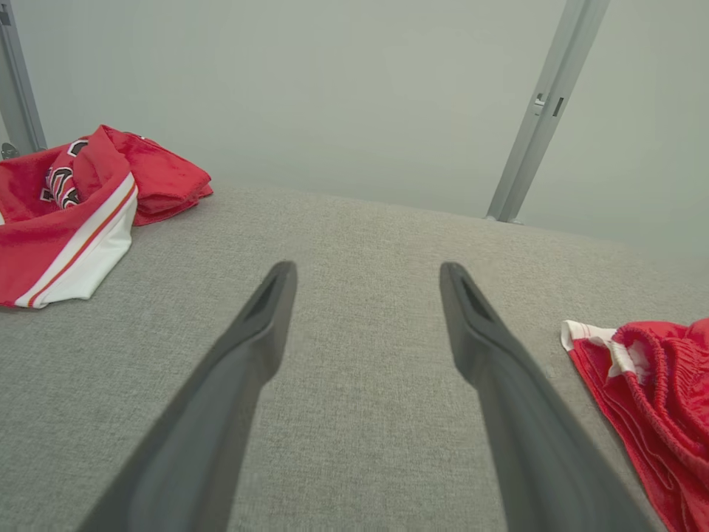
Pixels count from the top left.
Operator: Compute the depth of the spot at x=182, y=105 in camera coordinates. In inches, please. Round it. Number only.
Robot: 27
Operator: How far away does the spot at x=447, y=452 sit from the point where this was shot? In inches, please. Round it. Number only.
Robot: 8
Operator: Find the distance between the spot at x=1, y=332 and the camera. In inches, please. Round it. Number only.
Robot: 9
Operator: dist the spot at x=398, y=258 to the spot at x=447, y=452? In inches, please. Round it. Number only.
Robot: 7
Operator: Am I right that the spot at x=523, y=111 is closer to the camera than the spot at x=58, y=349, or not? Write 1 for yes and 0 for no.
Robot: 0
Operator: Give me the depth of the spot at x=398, y=258. In inches, please. Round it. Number only.
Robot: 14
Operator: Please report the distance between the lens and the spot at x=608, y=501. In inches, please. Round it. Number only.
Robot: 2
